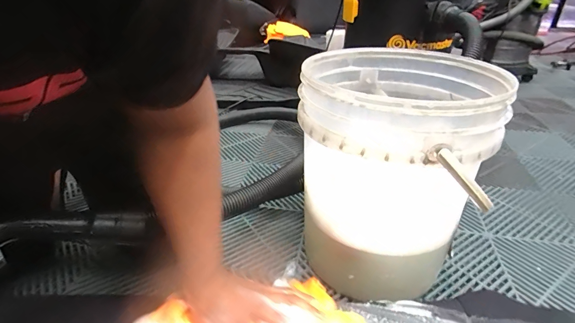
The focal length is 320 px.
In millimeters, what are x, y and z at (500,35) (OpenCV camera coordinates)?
(983, -582, 1496)

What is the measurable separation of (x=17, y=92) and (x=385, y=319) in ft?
1.570

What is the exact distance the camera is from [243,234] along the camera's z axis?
72.7 cm

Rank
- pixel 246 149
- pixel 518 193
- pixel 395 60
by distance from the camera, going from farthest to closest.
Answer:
pixel 246 149 → pixel 518 193 → pixel 395 60

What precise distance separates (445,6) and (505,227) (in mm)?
546

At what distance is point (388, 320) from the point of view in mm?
456

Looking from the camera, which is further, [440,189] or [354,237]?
[354,237]

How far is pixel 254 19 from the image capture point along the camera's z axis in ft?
7.253

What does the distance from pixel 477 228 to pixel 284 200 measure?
17.85 inches

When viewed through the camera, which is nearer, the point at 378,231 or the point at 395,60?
the point at 378,231

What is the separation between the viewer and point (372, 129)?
16.06 inches

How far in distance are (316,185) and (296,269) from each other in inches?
7.64

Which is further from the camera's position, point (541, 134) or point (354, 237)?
point (541, 134)

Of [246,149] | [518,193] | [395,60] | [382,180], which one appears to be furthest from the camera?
[246,149]

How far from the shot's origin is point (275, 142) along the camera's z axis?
1117 mm

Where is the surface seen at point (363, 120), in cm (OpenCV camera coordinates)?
(9.6, -5.2, 40.7)

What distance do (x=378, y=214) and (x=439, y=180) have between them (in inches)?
4.02

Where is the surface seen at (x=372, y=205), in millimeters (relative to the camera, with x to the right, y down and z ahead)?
(124, 64, 472)

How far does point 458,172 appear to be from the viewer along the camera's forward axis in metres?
0.397

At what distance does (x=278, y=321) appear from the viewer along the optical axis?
0.416 m

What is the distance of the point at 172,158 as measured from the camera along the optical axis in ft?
1.303

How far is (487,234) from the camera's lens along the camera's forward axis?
28.46 inches

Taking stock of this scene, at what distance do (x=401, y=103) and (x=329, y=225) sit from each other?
244 mm
